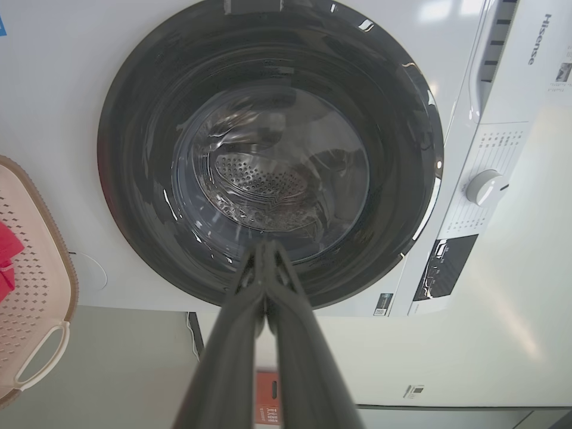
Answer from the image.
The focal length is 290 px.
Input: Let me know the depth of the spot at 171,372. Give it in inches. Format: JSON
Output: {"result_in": 48.4}
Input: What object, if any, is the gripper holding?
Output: Nothing
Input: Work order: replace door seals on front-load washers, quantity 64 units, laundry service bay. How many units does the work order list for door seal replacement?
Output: The work order lists 64 units.
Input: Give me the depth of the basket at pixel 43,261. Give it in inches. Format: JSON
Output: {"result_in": 16.9}
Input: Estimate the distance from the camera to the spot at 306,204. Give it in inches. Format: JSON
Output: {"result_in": 18.8}
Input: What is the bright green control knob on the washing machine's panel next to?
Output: The knob is white, not green; it's next to a dark display.
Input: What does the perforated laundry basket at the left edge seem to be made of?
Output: Plastic
